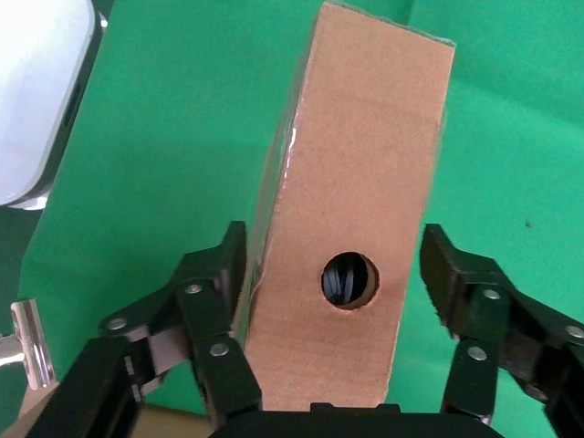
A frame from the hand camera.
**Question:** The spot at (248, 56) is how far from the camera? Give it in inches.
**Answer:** 15.4 in

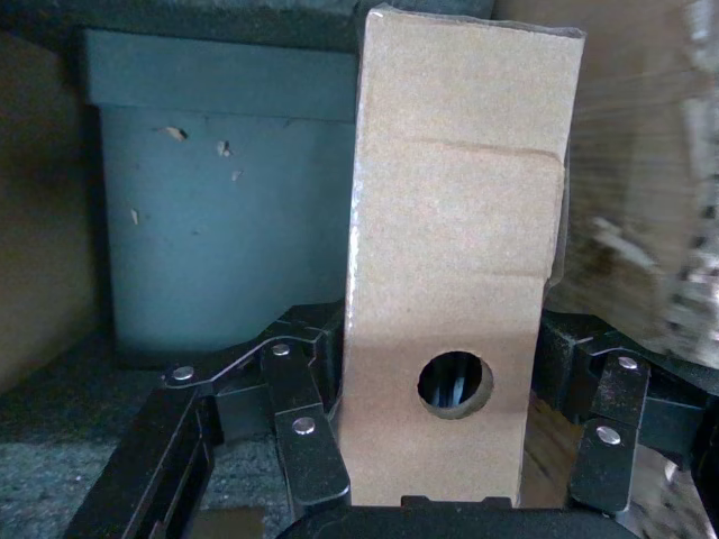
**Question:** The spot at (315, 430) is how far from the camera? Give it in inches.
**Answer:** 3.5 in

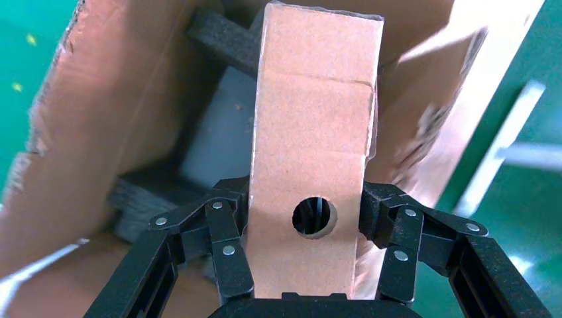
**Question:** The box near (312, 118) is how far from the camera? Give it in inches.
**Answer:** 5.0 in

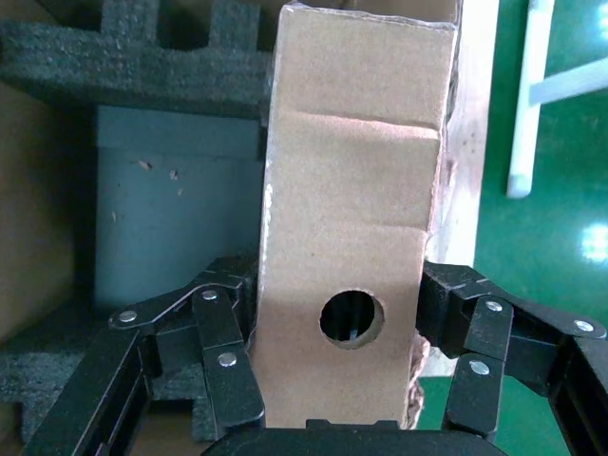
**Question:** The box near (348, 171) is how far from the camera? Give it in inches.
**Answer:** 4.8 in

